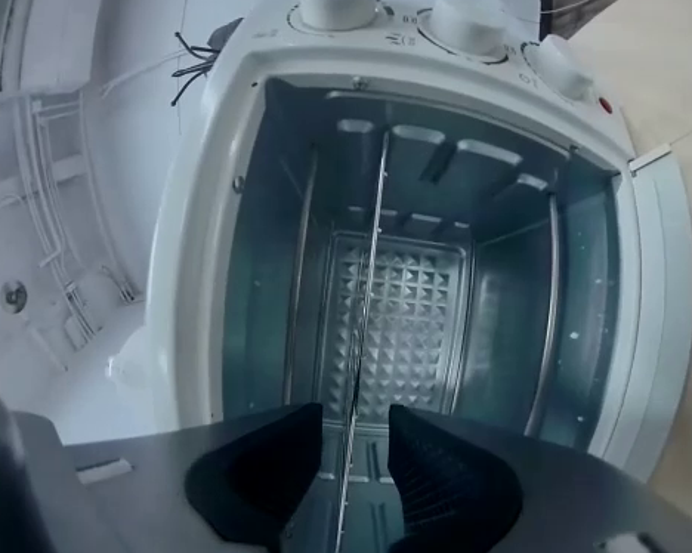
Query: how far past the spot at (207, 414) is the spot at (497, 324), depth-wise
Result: It's 15 centimetres farther away.
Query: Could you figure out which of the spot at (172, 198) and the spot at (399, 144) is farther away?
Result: The spot at (399, 144) lies farther out.
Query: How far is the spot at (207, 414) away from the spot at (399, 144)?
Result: 17 centimetres
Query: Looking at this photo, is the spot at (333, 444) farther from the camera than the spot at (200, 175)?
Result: yep
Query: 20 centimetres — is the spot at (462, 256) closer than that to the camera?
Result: nope
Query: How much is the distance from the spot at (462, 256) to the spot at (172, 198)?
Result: approx 33 centimetres
